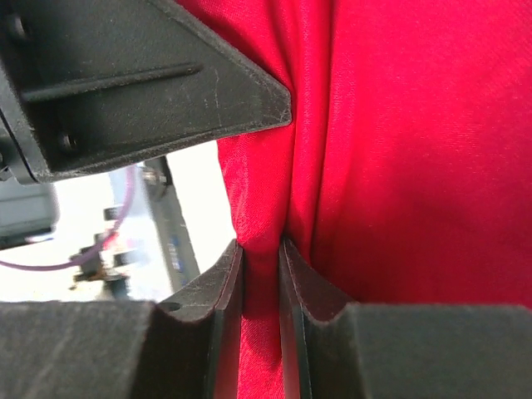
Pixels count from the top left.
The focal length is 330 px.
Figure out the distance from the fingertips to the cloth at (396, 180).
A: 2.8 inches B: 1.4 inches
A
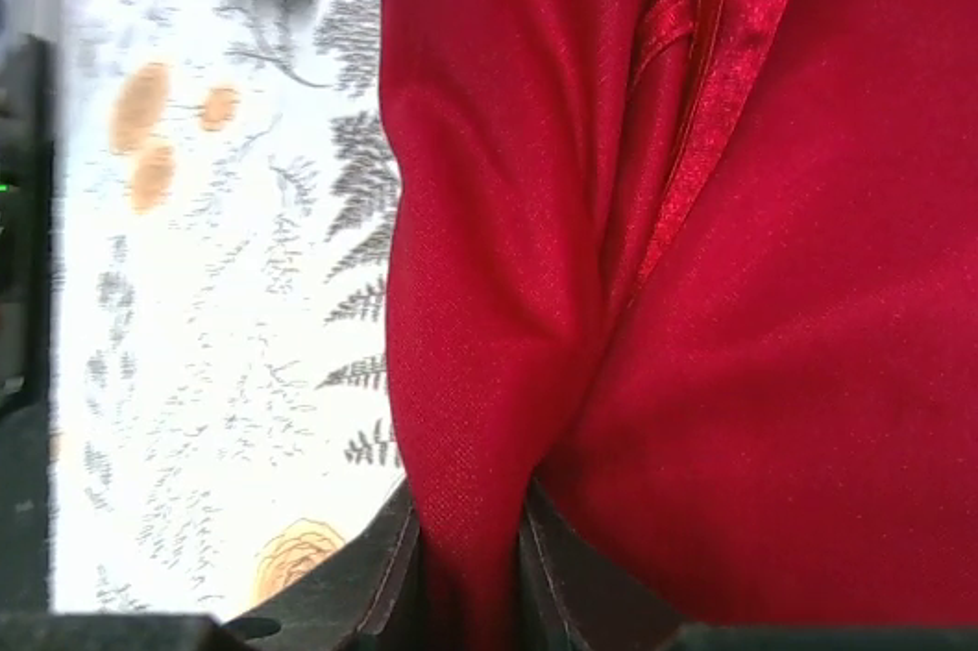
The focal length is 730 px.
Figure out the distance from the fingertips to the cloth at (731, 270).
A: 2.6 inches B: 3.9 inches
A
